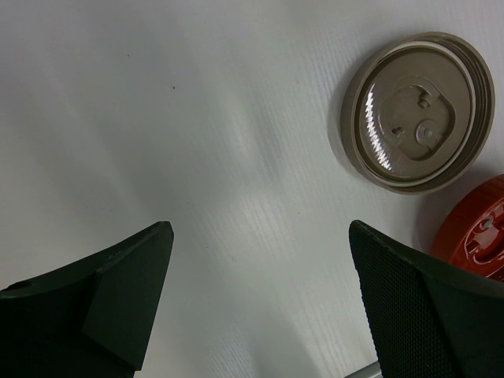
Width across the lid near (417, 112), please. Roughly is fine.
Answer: around 12 cm
